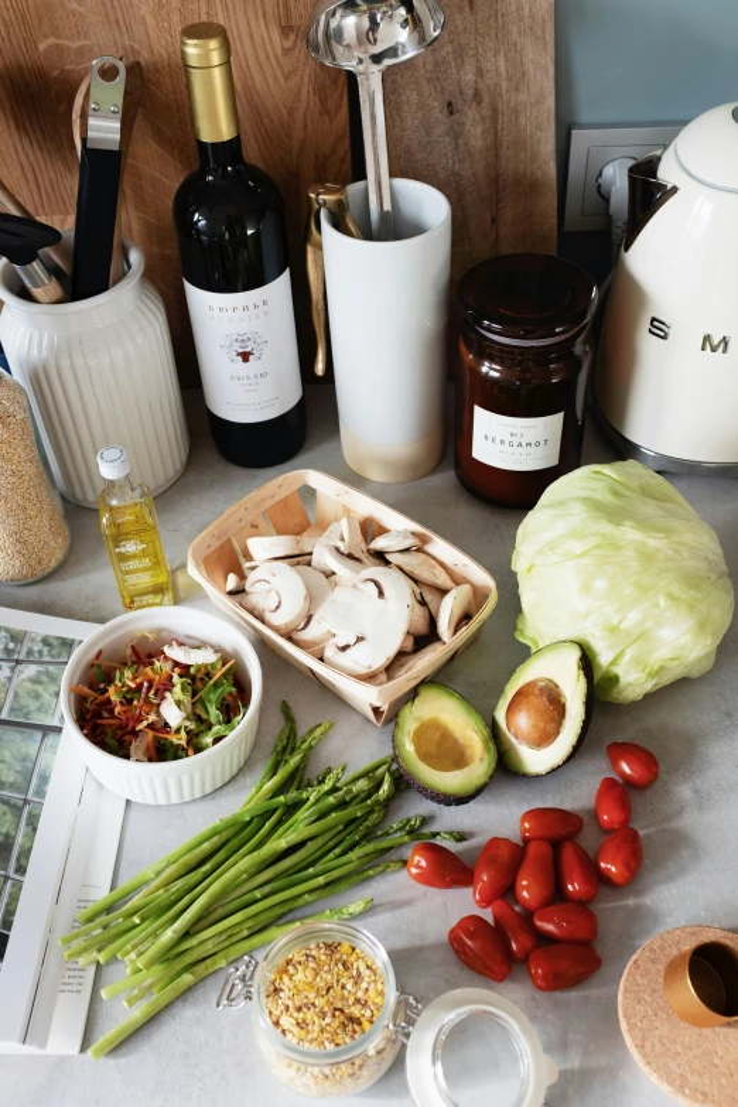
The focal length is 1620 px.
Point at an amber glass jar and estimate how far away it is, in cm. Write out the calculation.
Location: (520, 375)
Opposite edges: (509, 505), (532, 253)
Span in pixels = √((532 − 509)² + (505 − 253)²) = 253 px
Real span ≈ 14.5 cm
Distance from the camera = focal length × real span / span in pixels = 1620 × 14.5 / 253 = 92.8 cm
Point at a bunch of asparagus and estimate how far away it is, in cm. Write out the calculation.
Location: (245, 878)
Opposite edges: (89, 1051), (397, 774)
Span in pixels = √((397 − 89)² + (1051 − 774)²) = 414 px
Real span ≈ 21.2 cm
Distance from the camera = focal length × real span / span in pixels = 1620 × 21.2 / 414 = 83.0 cm
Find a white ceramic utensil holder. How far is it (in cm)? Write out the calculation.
Location: (392, 331)
Opposite edges: (389, 481), (392, 181)
Span in pixels = √((392 − 389)² + (481 − 181)²) = 300 px
Real span ≈ 17.8 cm
Distance from the camera = focal length × real span / span in pixels = 1620 × 17.8 / 300 = 96.1 cm
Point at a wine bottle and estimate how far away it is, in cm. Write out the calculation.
Location: (238, 273)
Opposite edges: (200, 23), (263, 464)
Span in pixels = √((263 − 200)² + (464 − 23)²) = 445 px
Real span ≈ 25.7 cm
Distance from the camera = focal length × real span / span in pixels = 1620 × 25.7 / 445 = 93.6 cm
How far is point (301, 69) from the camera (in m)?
0.960
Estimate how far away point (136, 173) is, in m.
0.993
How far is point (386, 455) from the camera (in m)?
1.019
